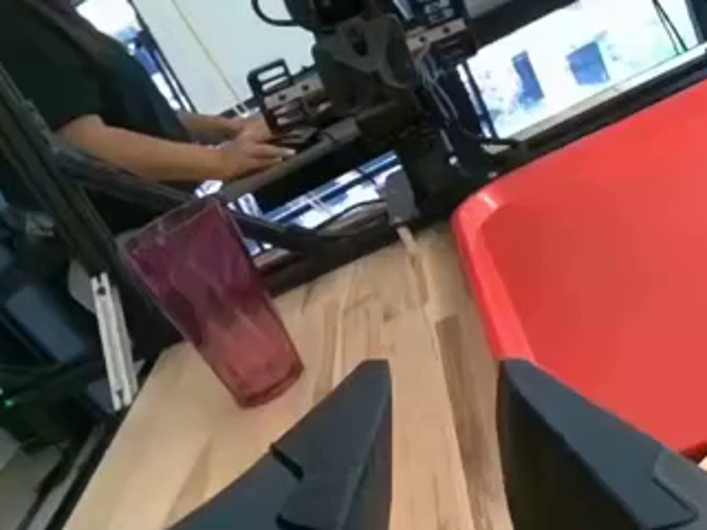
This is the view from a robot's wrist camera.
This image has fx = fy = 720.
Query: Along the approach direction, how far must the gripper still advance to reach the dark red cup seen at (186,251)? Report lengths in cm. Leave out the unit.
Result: 39.5
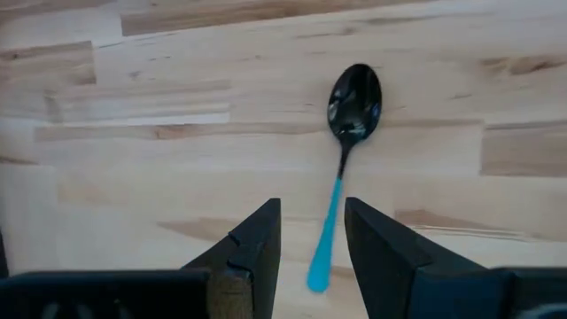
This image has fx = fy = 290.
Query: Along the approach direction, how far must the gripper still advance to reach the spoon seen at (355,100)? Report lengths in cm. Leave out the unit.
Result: 12.9
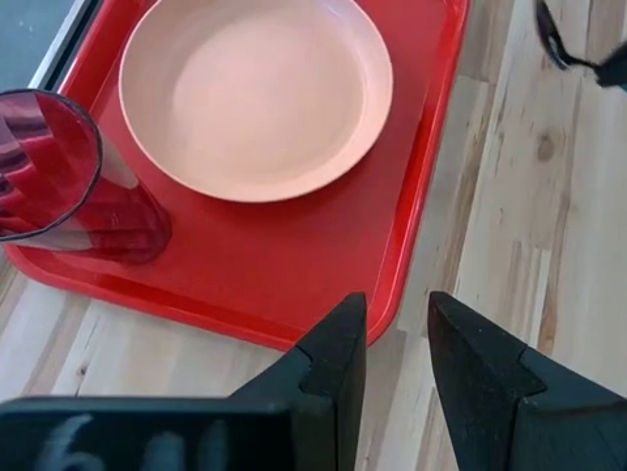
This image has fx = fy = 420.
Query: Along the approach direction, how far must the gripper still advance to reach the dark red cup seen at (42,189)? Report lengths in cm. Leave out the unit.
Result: 18.2
